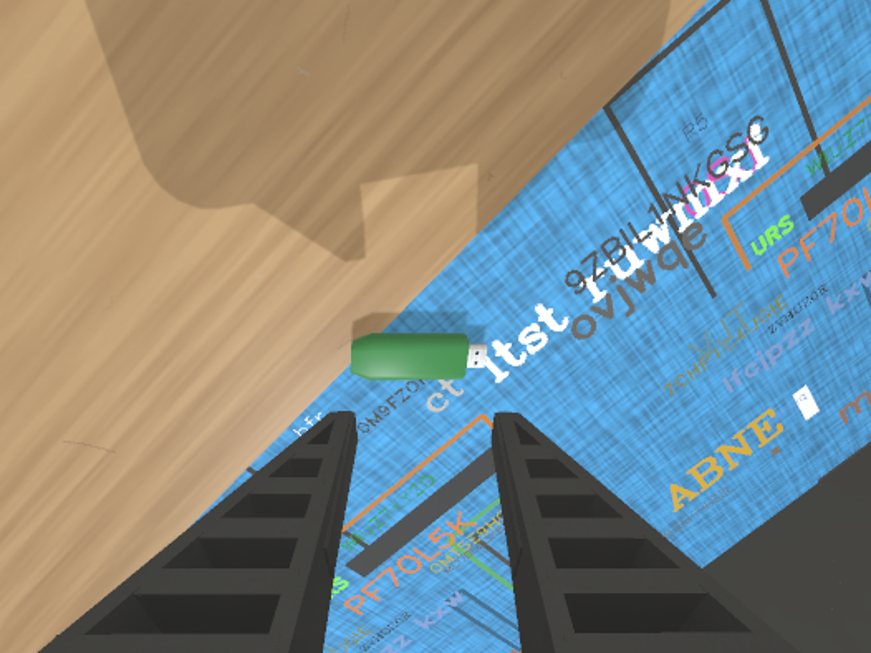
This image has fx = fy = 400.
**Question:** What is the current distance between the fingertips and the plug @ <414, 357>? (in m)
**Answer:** 0.030 m

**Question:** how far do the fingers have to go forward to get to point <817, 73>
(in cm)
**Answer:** 7.5 cm

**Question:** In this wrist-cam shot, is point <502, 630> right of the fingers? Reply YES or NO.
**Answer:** YES

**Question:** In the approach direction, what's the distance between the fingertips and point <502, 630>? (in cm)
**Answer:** 1.4 cm

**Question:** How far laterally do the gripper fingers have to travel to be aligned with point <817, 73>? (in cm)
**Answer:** 12.2 cm right

